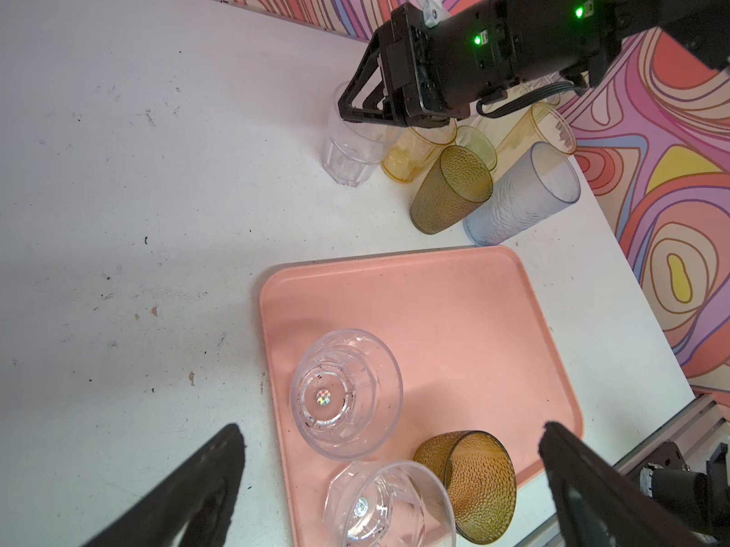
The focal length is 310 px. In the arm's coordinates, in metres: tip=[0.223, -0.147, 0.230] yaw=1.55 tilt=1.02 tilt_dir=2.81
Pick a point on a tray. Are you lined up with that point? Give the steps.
Tray: at (451, 308)
Spot straight below the gripper: (283, 439)
Offset right in the picture ≈ 0.188 m
Offset up in the picture ≈ 0.140 m
Picture right, in the arm's axes = (cos(yaw), sin(yaw)) = (cos(1.55), sin(1.55)) = (0.021, 1.000)
Picture up, in the arm's axes = (-sin(yaw), cos(yaw)) = (-1.000, 0.021)
Move = offset right × picture right + offset up × picture up = 0.188 × (0.021, 1.000) + 0.140 × (-1.000, 0.021) = (-0.136, 0.191) m
Goal = tip + move = (0.223, -0.147) + (-0.136, 0.191) = (0.087, 0.044) m
Distance to move = √((-0.136)² + 0.191²) = 0.234 m
Lined up (within 0.02 m)? 0.234 ≥ 0.02, so no
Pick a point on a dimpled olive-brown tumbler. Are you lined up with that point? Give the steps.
Dimpled olive-brown tumbler: at (455, 190)
Spot straight below the gripper: (283, 439)
Offset right in the picture ≈ 0.134 m
Offset up in the picture ≈ 0.230 m
Picture right, in the arm's axes = (cos(yaw), sin(yaw)) = (cos(1.55), sin(1.55)) = (0.021, 1.000)
Picture up, in the arm's axes = (-sin(yaw), cos(yaw)) = (-1.000, 0.021)
Move = offset right × picture right + offset up × picture up = 0.134 × (0.021, 1.000) + 0.230 × (-1.000, 0.021) = (-0.227, 0.139) m
Goal = tip + move = (0.223, -0.147) + (-0.227, 0.139) = (-0.004, -0.008) m
Distance to move = √((-0.227)² + 0.139²) = 0.266 m
Lined up (within 0.02 m)? 0.266 ≥ 0.02, so no
